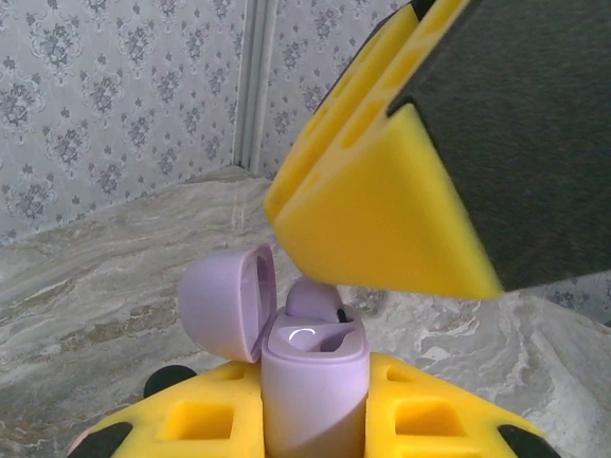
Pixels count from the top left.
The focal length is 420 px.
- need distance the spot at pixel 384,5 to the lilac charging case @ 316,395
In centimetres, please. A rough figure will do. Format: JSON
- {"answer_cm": 71}
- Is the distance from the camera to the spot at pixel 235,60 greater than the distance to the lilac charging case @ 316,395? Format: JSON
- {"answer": true}
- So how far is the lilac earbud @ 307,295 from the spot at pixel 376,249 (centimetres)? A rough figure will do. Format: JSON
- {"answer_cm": 2}
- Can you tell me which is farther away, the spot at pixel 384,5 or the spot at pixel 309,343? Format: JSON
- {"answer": "spot at pixel 384,5"}
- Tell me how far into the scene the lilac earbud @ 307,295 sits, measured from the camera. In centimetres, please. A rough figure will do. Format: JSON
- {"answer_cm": 9}
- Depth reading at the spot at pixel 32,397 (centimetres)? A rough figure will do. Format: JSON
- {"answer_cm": 35}
